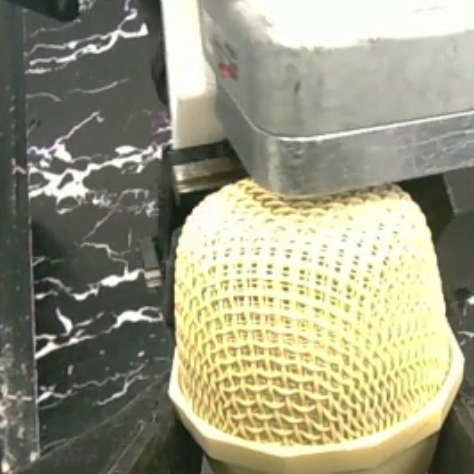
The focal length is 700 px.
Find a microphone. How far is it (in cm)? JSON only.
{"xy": [319, 364], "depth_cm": 10.4}
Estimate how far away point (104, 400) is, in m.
0.510
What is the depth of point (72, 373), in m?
0.519
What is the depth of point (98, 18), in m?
0.631
